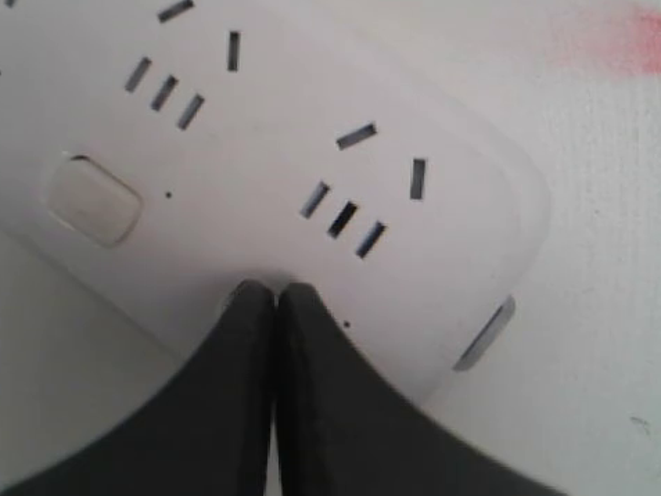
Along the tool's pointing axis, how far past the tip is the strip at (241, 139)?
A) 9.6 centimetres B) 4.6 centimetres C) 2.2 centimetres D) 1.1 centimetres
C
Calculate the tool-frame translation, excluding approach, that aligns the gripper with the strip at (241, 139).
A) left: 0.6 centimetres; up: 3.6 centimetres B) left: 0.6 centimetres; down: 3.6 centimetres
A
